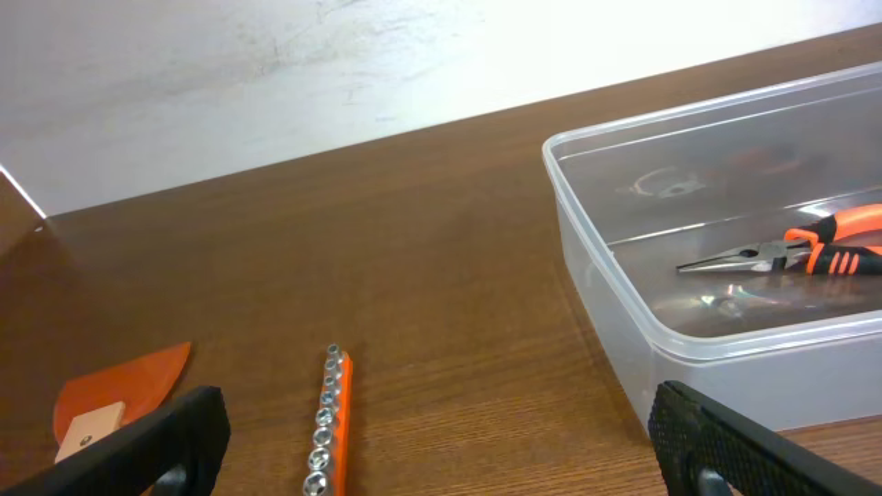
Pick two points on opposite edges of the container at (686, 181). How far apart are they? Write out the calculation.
Real size ≈ 19.8 cm
Edge pixels: (710, 101), (779, 429)
Size in the image = √((779 - 710)² + (429 - 101)²) = 335 px
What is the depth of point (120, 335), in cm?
39.8
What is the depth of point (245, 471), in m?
0.27
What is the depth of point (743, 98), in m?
0.29
